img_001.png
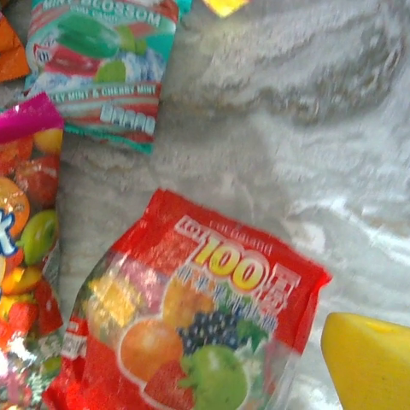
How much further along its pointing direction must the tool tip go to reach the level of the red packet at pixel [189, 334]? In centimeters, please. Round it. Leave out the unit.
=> 7
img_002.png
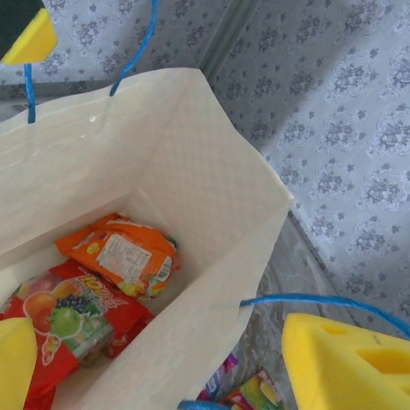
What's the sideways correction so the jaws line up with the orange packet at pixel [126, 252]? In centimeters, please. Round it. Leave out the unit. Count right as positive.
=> -4
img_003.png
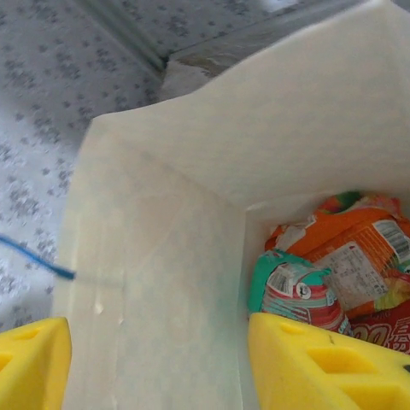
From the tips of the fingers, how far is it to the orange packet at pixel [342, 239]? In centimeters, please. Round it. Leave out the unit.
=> 25
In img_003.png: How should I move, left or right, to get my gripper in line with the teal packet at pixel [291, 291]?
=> right
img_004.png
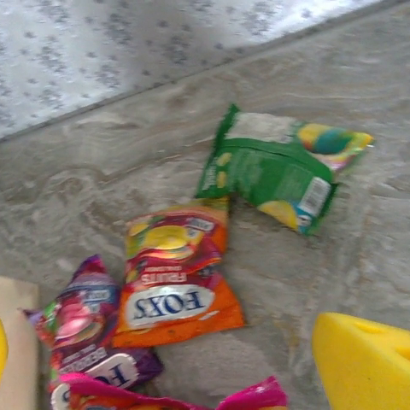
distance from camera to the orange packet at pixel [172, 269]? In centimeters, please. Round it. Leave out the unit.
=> 35
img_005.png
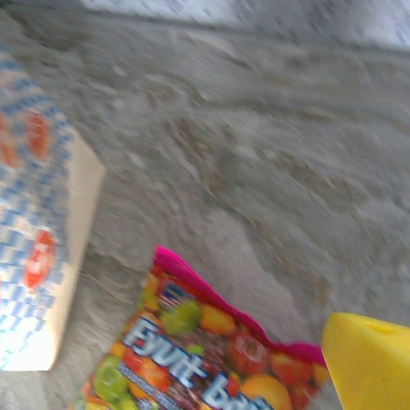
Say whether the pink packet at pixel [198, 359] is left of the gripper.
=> Nope
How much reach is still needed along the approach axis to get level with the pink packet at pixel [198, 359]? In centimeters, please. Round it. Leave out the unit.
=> 16
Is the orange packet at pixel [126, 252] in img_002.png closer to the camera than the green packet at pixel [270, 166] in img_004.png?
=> Nope
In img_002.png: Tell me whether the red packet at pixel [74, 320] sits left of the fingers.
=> Yep
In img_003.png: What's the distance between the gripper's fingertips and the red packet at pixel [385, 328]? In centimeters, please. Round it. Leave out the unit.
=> 24
